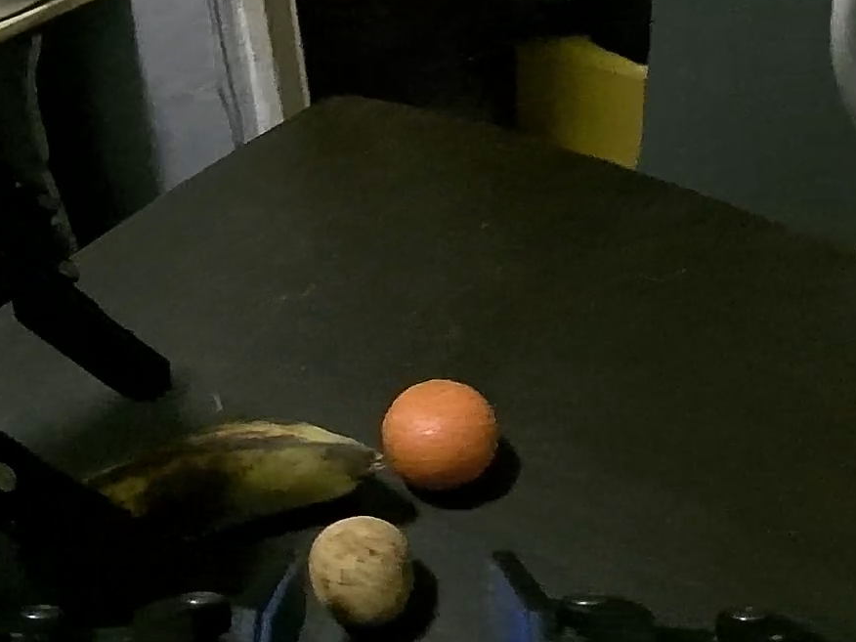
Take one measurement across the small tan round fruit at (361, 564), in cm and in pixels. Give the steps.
Physical size ≈ 2.9 cm
Edge pixels: (361, 516), (361, 627)
Apparent size = 627 − 516 = 111 px
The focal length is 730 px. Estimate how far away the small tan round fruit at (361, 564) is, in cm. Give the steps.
Distance from the camera = focal length × physical size ÷ apparent size = 730 × 2.9 ÷ 111 = 19.1 cm
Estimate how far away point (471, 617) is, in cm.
19.2
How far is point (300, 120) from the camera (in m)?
0.41
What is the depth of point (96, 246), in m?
0.34
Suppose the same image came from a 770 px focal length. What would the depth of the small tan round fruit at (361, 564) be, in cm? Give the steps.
Distance from the camera = focal length × physical size ÷ apparent size = 770 × 2.9 ÷ 111 = 20.1 cm
